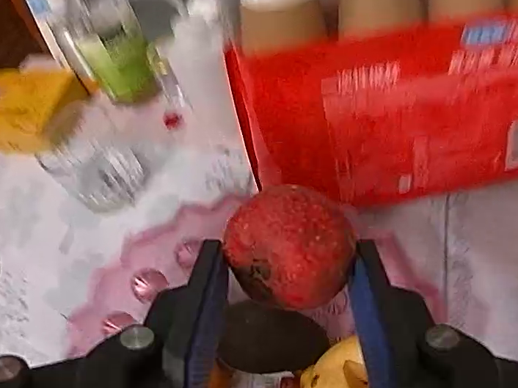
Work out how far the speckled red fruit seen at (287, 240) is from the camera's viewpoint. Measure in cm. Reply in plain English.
The speckled red fruit seen at (287, 240) is at a depth of 10.4 centimetres.
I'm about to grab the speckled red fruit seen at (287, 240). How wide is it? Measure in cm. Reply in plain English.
The real-world width of the speckled red fruit seen at (287, 240) is close to 3.3 centimetres.
